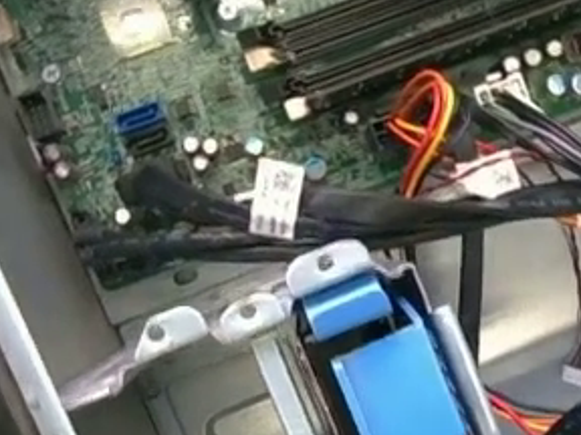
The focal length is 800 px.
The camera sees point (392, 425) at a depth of 161 millimetres.
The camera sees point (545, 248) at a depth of 318 millimetres.
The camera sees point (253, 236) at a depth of 239 millimetres.
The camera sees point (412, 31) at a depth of 300 millimetres.
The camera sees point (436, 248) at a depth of 317 millimetres.
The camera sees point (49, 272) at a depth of 262 millimetres.
